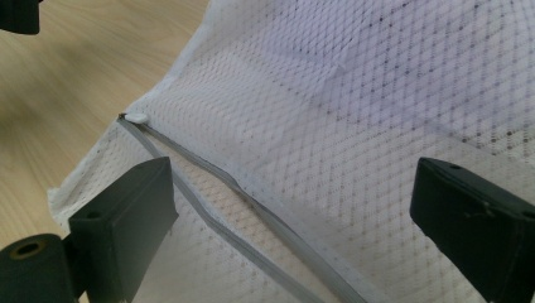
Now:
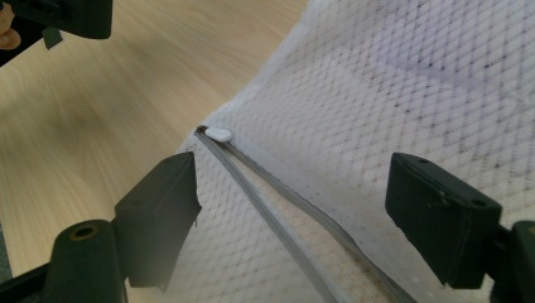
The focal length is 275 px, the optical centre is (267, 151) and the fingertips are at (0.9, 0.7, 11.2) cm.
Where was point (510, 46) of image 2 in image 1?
[346, 31]
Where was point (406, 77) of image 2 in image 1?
[285, 61]
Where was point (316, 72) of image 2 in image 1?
[217, 62]
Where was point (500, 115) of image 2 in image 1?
[327, 77]
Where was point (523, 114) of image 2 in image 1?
[344, 76]
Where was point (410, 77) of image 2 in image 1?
[287, 61]
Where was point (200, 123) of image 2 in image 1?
[123, 111]
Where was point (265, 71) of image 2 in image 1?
[178, 65]
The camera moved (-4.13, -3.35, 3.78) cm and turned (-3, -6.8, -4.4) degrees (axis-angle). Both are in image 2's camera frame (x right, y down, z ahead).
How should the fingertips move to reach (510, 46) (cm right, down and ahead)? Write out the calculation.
Match in image 1: (346, 31)
Lens distortion: small
Without the rotation = (346, 31) rotated by (3, 6.8, 4.4) degrees = (396, 16)
Shift in x = 396 − 510 = -114 px
Pixels from centre = 396 − 267 = 129 px
Depth = (focal length × move right − pixels from centre × move ahead) ÷ shift = (275 × (-4.13) − 129 × 3.78) ÷ (-114) = (-1135.75 − 487.62) ÷ (-114) = -1623.37 ÷ (-114) = 14.2 cm
Right of the camera ≈ 12.7 cm
Down from the camera ≈ -5.5 cm
Offset = (right, down, depth) − fingertips = (12.7, -5.5, 14.2) − (0.9, 0.7, 11.2) = (11.8, -6.2, 3.0) cm
Would the fingertips close on that exact spot? no
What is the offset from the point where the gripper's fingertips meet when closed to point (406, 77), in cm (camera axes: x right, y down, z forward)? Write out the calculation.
Match in image 1: (285, 61)
Lens distortion: small
Without the rotation = (285, 61) rotated by (3, 6.8, 4.4) degrees = (327, 46)
Shift in x = 327 − 406 = -79 px
Pixels from centre = 327 − 267 = 60 px
Depth = (focal length × move right − pixels from centre × move ahead) ÷ shift = (275 × (-4.13) − 60 × 3.78) ÷ (-79) = (-1135.75 − 226.8) ÷ (-79) = -1362.55 ÷ (-79) = 17.2 cm
Right of the camera ≈ 8.8 cm
Down from the camera ≈ -4.7 cm
Offset = (right, down, depth) − fingertips = (8.8, -4.7, 17.2) − (0.9, 0.7, 11.2) = (7.9, -5.4, 6.0) cm
Would the fingertips close on that exact spot? no
